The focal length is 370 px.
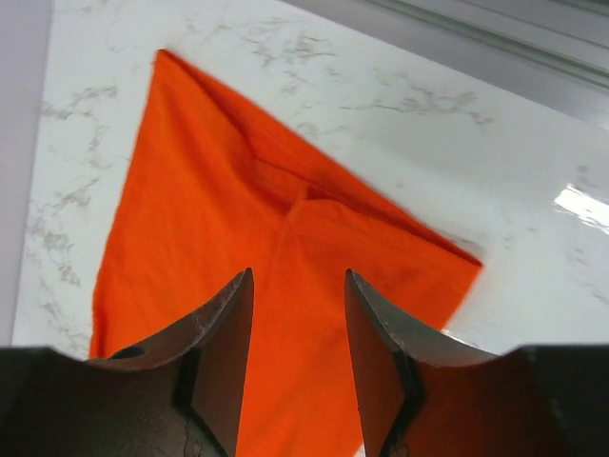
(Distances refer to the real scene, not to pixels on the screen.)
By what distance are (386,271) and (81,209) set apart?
0.36m

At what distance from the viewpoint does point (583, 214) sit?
0.612ft

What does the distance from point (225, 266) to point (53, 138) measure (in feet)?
0.96

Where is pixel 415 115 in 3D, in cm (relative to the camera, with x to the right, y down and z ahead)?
(6.7, -6.8, 22.2)

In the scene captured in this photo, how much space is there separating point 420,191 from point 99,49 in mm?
346

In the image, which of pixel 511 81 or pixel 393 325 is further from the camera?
pixel 511 81

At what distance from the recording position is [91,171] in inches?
15.88

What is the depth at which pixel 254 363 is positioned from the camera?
1.030 ft

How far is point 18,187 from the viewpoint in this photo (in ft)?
1.54

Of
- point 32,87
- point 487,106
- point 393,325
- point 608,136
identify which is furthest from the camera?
point 32,87

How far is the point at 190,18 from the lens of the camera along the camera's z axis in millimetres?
300

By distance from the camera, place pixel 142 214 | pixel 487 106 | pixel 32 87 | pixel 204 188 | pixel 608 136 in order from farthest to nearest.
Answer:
pixel 32 87, pixel 142 214, pixel 204 188, pixel 487 106, pixel 608 136

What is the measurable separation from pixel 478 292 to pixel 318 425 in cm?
15.9

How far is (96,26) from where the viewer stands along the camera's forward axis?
0.36 m

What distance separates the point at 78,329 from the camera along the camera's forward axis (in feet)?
1.53

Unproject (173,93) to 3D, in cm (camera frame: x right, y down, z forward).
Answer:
(-10.9, -11.5, 31.4)

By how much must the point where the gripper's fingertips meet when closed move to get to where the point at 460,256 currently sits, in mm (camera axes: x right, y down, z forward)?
(94, -5, 69)

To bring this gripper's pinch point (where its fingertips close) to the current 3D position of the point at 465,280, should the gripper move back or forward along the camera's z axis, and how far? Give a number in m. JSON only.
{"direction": "forward", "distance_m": 0.067}

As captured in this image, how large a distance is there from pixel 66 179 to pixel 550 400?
506mm

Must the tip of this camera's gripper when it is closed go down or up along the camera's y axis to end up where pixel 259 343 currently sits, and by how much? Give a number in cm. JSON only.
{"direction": "down", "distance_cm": 7.3}

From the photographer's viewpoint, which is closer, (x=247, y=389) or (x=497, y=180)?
(x=497, y=180)

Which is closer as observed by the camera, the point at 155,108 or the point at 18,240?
the point at 155,108

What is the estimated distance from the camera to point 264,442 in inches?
12.45

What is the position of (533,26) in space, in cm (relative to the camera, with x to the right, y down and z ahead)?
(11.9, -10.5, 19.0)

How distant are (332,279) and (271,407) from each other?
0.13 meters

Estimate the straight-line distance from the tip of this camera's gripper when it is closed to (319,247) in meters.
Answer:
0.12

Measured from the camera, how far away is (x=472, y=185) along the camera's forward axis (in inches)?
8.31
